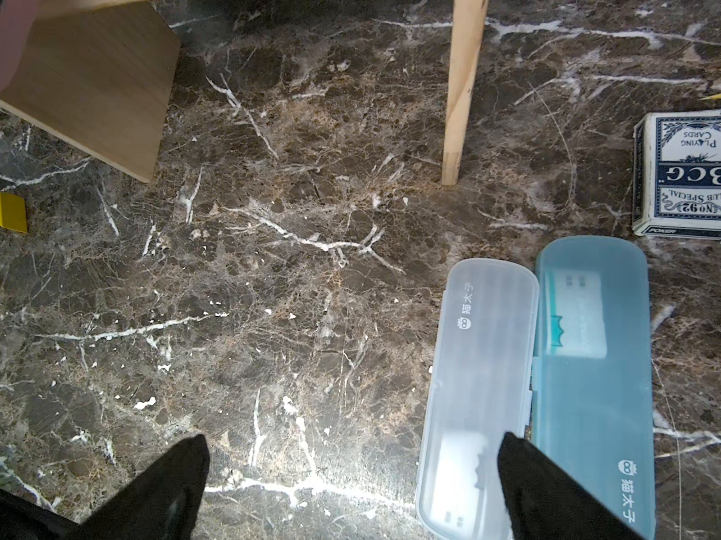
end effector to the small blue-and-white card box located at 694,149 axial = 19.7 centimeters
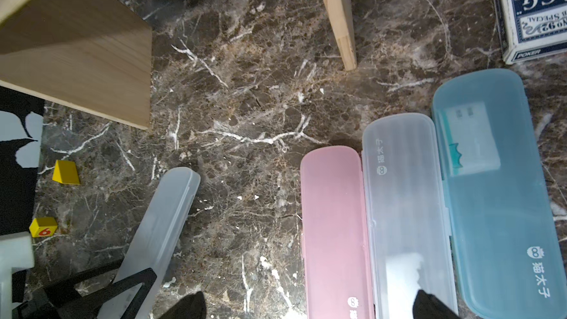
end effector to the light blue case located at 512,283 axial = 7.0 centimeters
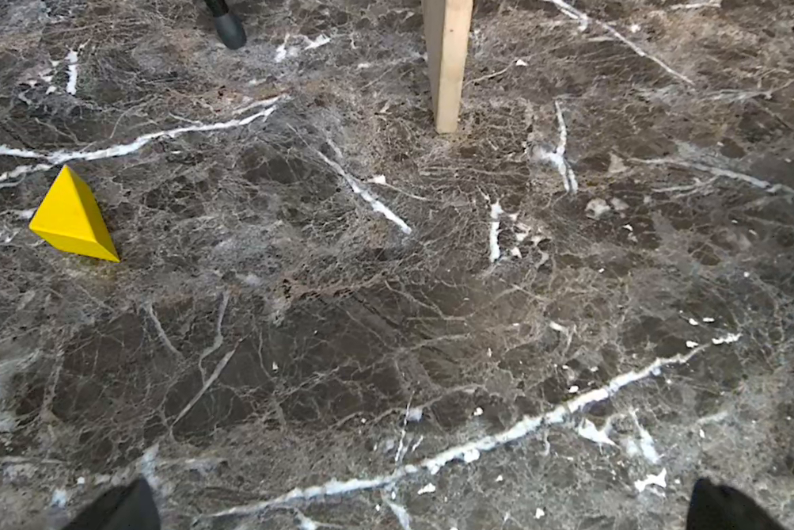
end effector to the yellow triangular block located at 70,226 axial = 20.1 centimeters
